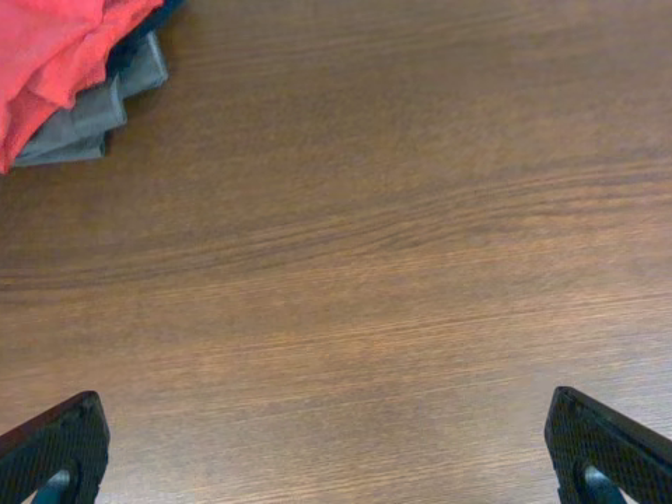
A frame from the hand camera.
Q: Depth of pixel x=206, y=319 from the viewer?
A: ~14.1 inches
Q: Which object, pixel x=466, y=331 or pixel x=317, y=24, has more distance to the camera?
A: Pixel x=317, y=24
Q: Find the depth of pixel x=205, y=137.
A: ~15.2 inches
Q: For this image, is pixel x=81, y=128 less than 7 inches away from the camera? Reply YES or NO.
A: NO
Q: Length of the straight line joining pixel x=81, y=128 and pixel x=578, y=41?
A: ~16.4 inches
Q: How far off is pixel x=578, y=41 from whoever took this picture?
A: ~15.2 inches
Q: Estimate how far from the lens pixel x=434, y=350 is.
A: ~13.5 inches
